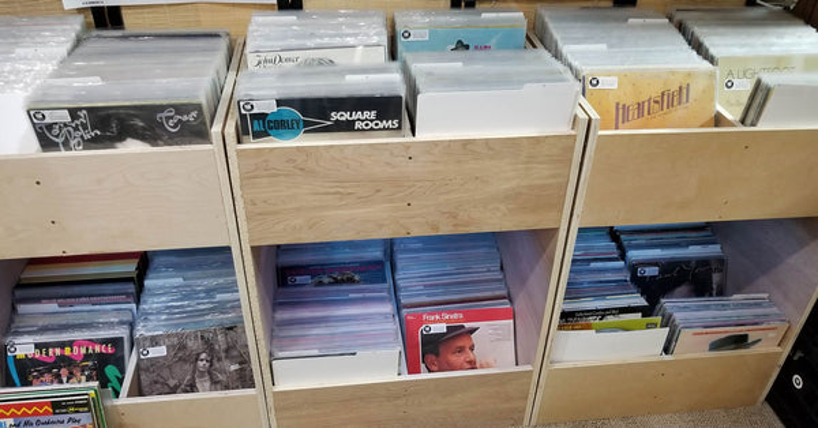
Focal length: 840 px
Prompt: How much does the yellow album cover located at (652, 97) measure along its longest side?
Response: around 0.29 metres

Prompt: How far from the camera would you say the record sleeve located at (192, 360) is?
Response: around 2.17 metres

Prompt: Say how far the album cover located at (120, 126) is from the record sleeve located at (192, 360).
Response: around 0.74 metres

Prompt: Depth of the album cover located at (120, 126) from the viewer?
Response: around 1.68 metres

